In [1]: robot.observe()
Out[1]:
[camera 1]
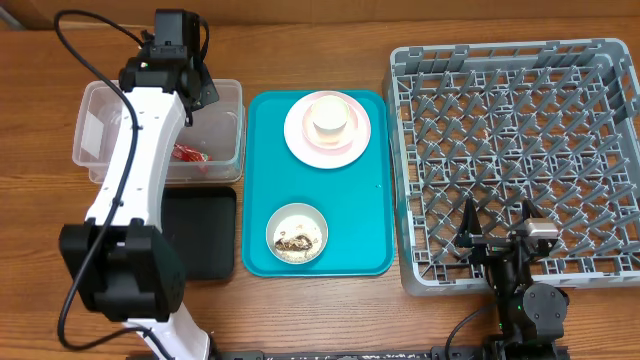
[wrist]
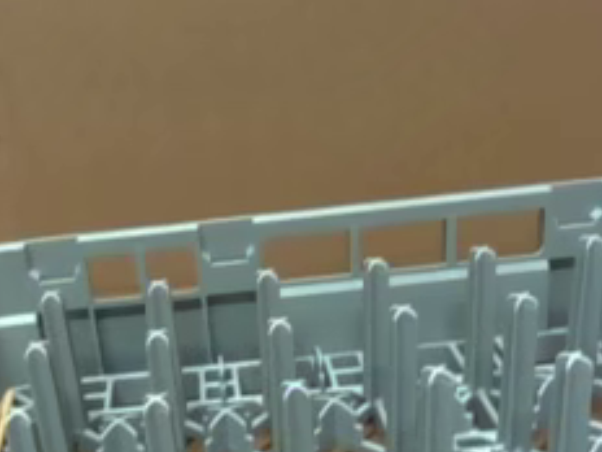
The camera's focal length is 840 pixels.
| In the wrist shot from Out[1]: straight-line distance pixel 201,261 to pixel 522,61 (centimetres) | 28.1 |
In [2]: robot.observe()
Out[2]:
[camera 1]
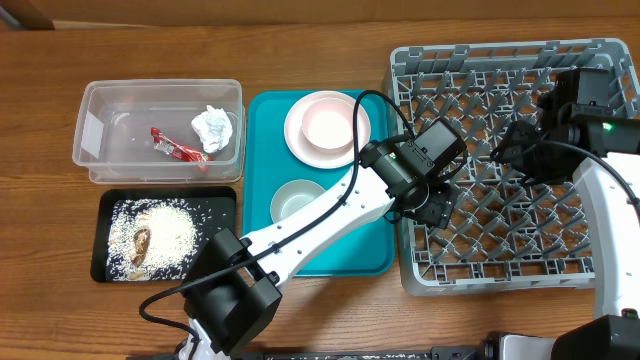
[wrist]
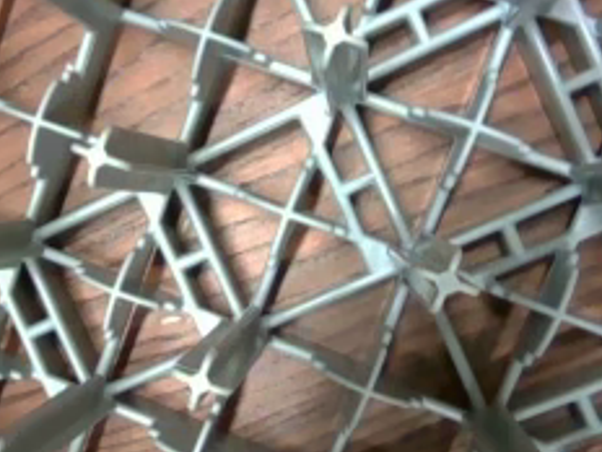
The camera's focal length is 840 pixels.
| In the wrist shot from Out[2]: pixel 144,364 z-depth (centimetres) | 25.5 |
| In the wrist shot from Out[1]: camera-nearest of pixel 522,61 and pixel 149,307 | pixel 149,307 |
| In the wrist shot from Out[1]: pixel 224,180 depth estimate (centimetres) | 60.4 |
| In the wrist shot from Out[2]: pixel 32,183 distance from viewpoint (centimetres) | 25.0 |
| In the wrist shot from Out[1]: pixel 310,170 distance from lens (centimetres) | 60.9 |
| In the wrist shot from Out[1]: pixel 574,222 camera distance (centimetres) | 47.5 |
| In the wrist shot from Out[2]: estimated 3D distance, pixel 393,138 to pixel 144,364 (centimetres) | 10.0 |
